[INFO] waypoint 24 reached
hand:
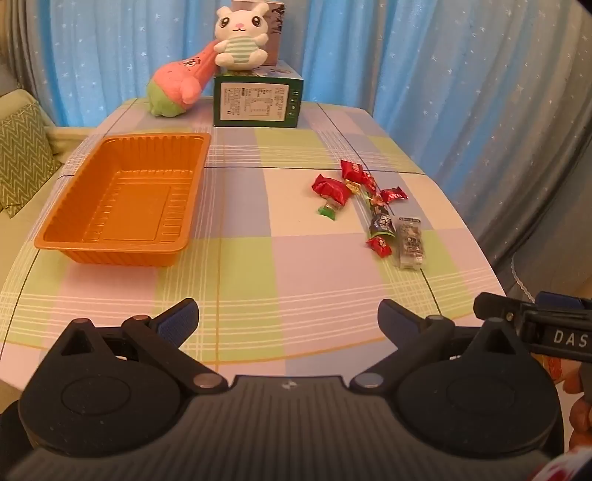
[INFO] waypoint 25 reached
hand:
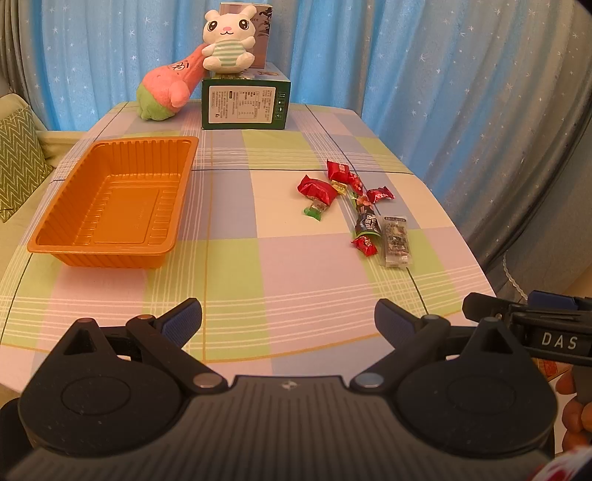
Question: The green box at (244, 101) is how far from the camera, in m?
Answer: 0.587

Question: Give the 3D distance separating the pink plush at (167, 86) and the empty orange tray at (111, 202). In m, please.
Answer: 0.351

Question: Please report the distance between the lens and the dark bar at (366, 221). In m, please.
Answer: 0.432

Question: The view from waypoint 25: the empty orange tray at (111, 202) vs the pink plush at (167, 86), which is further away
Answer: pink plush

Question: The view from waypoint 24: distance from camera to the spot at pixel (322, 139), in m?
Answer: 0.631

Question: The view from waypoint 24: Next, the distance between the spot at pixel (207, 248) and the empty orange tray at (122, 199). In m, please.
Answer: 0.187

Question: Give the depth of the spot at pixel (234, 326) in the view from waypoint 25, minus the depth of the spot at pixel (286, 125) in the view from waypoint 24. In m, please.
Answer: -0.346

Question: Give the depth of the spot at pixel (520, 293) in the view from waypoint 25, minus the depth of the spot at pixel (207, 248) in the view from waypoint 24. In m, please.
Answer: 0.570

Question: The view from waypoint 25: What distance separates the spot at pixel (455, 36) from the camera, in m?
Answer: 0.630

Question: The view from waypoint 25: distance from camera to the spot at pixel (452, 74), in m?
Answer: 0.746

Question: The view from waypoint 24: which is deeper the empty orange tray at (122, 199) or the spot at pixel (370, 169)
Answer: spot at pixel (370, 169)

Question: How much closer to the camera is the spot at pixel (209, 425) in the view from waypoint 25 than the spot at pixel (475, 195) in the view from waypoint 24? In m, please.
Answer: 1.015

